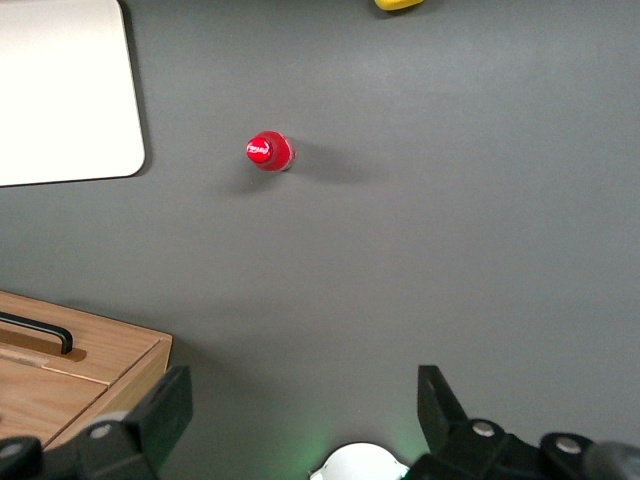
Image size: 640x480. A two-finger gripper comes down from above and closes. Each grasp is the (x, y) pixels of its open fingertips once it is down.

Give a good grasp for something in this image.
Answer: [[245, 123], [284, 178]]

